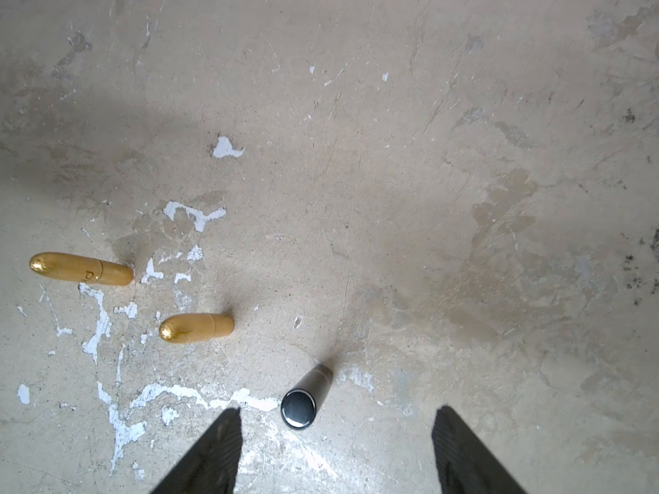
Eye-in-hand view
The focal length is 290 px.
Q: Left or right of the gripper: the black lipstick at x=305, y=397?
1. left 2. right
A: 1
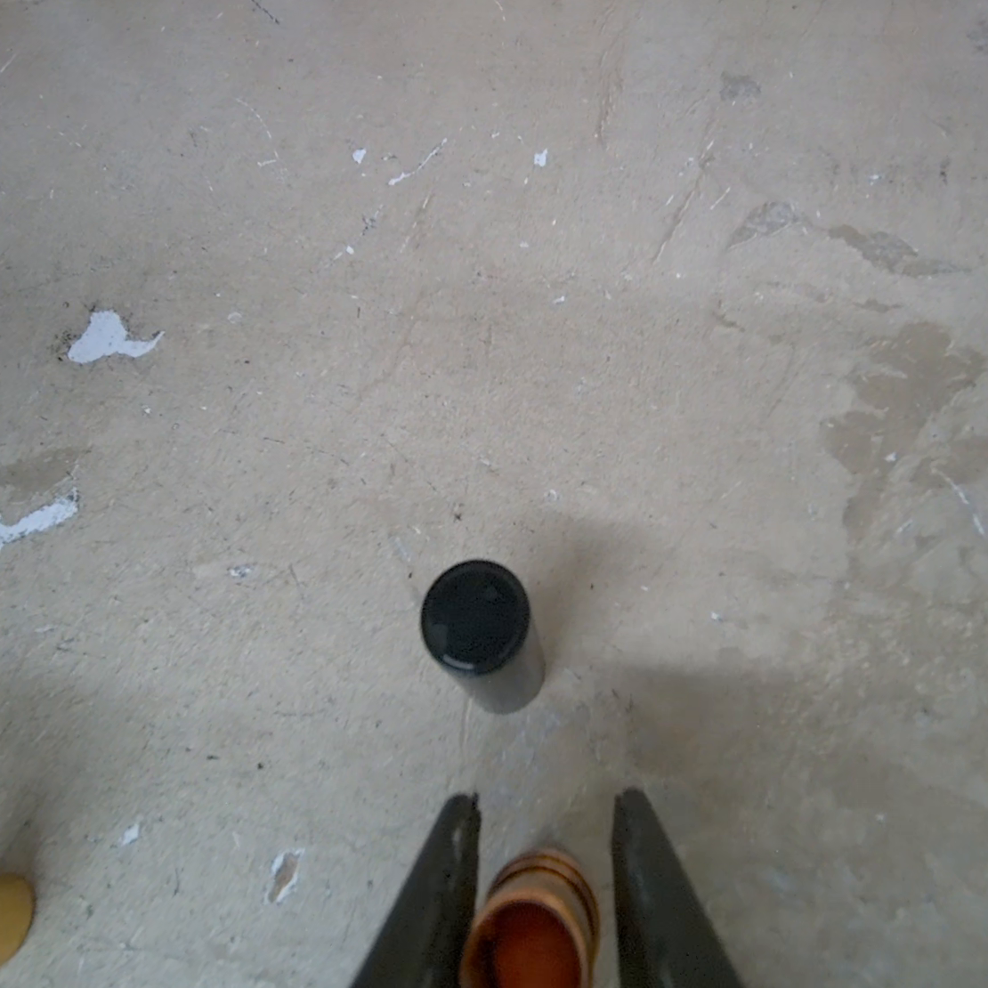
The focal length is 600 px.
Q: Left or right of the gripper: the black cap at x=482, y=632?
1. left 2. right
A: 1
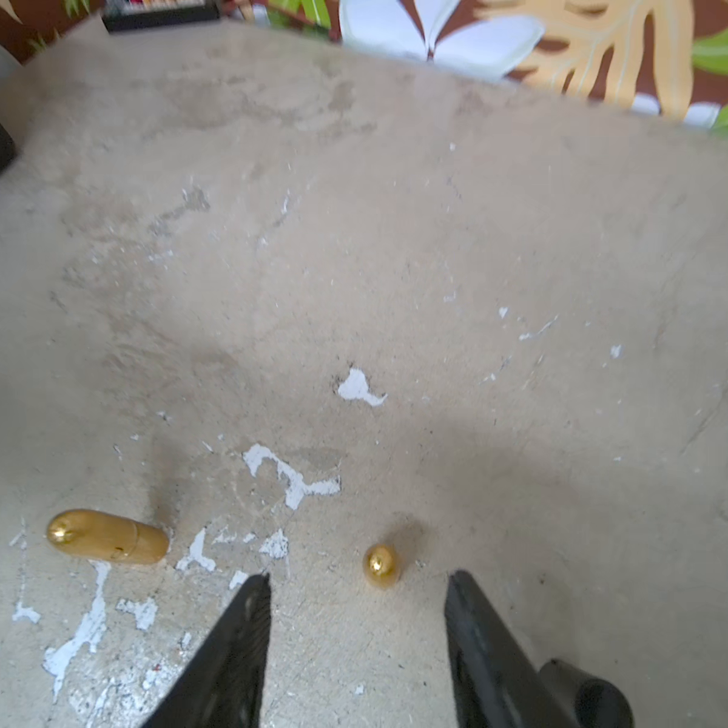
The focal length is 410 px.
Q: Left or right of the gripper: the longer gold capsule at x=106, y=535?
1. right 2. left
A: 2
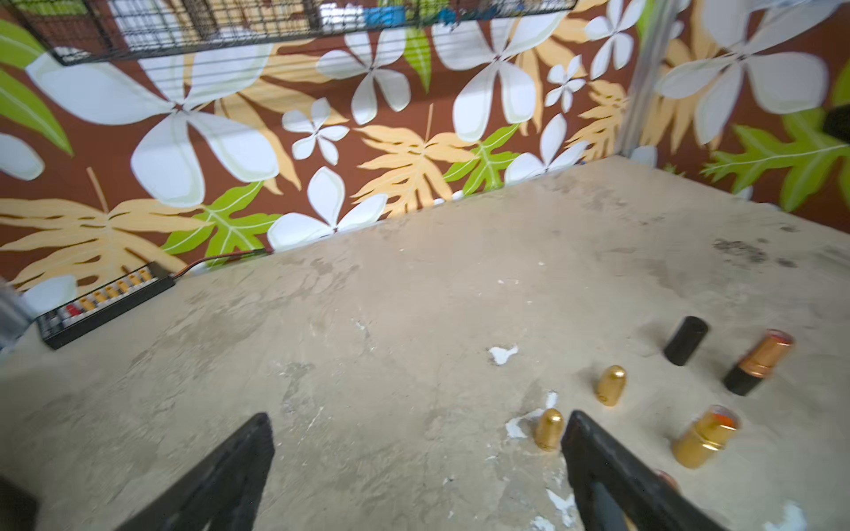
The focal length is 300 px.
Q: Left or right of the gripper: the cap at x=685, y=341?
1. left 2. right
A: 2
